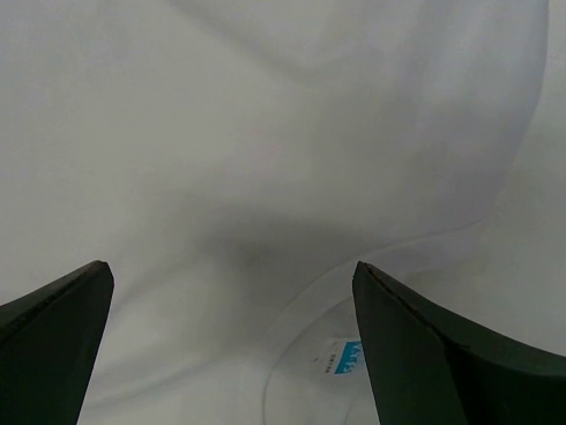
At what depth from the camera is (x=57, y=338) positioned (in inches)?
4.11

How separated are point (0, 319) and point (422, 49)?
0.563 ft

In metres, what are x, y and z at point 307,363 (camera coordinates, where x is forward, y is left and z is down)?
(0.240, -0.013, 0.080)

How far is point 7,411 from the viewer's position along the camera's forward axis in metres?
0.082

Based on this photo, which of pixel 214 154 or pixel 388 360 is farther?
pixel 214 154

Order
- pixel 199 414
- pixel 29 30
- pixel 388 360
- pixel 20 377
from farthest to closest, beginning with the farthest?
pixel 199 414 > pixel 29 30 > pixel 388 360 > pixel 20 377

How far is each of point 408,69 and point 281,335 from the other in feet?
0.467

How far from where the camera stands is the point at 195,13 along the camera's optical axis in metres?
0.196

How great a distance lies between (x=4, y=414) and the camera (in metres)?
0.081

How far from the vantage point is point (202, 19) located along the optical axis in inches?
7.71

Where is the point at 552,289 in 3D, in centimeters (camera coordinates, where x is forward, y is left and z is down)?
(20.3, -11.7, 3.4)

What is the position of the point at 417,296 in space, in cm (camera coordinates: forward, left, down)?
(11.5, -3.3, 2.1)

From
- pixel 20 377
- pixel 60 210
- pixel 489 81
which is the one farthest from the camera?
pixel 60 210

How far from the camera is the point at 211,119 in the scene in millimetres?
209

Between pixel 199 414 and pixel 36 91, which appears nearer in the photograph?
pixel 36 91

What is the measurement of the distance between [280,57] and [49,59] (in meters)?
0.116

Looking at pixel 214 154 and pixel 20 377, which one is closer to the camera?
pixel 20 377

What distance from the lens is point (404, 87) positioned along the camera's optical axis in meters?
0.190

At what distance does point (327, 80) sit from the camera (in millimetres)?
194

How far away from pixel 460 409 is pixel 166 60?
0.183 metres

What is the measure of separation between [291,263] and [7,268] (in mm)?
176

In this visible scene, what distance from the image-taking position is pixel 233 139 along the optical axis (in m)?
0.210

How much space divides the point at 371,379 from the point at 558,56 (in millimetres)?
139
